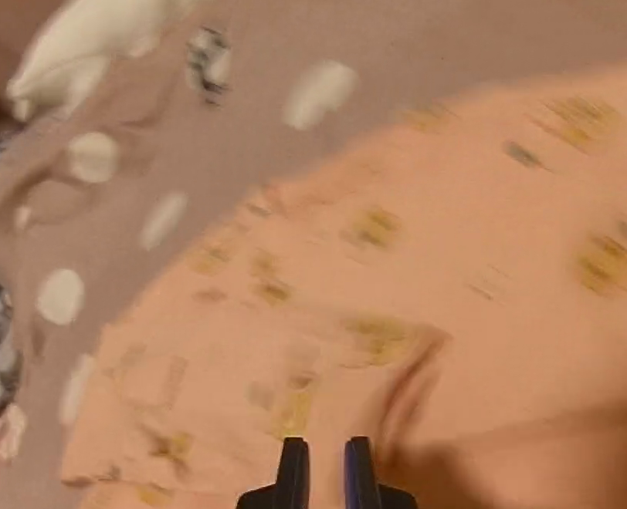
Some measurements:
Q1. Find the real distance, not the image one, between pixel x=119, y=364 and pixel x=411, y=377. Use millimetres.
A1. About 261 millimetres

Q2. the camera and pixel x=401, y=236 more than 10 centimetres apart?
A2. Yes

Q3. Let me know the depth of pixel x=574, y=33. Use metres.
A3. About 0.229 metres

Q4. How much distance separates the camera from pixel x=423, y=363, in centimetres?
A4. About 16.5 centimetres

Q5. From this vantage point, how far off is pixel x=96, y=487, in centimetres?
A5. About 25.9 centimetres

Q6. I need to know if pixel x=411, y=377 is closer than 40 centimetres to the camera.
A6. Yes

